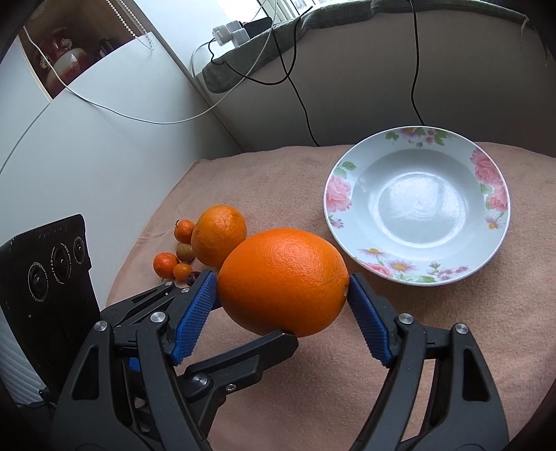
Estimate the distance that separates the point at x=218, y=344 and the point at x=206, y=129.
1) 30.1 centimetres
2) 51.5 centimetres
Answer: 2
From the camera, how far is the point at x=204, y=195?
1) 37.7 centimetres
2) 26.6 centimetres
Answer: 1
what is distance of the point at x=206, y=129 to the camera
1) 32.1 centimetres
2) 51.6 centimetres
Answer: 2
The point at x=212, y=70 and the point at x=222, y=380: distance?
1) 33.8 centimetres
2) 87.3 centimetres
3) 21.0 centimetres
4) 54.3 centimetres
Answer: 4
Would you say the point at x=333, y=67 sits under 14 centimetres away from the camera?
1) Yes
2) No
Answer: 2
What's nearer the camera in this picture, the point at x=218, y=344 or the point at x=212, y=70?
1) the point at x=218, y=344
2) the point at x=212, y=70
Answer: 1
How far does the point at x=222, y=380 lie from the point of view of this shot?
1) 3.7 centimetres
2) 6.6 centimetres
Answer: 2
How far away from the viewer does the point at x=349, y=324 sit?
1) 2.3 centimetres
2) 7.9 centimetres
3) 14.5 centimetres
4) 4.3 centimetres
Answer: 3
